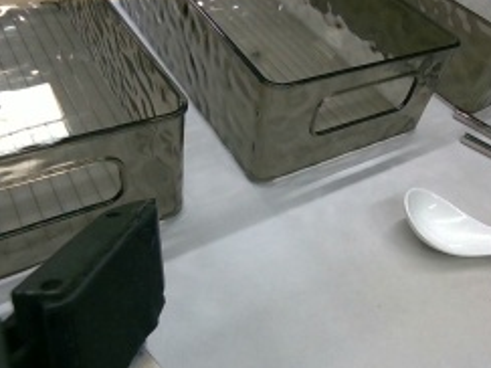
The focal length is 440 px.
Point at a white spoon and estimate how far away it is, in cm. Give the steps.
Position in the image: (449, 231)
Endpoints: (405, 204), (490, 254)
Apparent size = sqrt((490 - 405)^2 + (254 - 204)^2) = 99 px
True size: about 5.9 cm
Depth = focal length * true size / apparent size = 440 * 5.9 / 99 = 26.2 cm
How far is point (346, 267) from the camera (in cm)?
24.8
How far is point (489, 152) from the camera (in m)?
0.341
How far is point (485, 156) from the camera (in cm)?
33.9
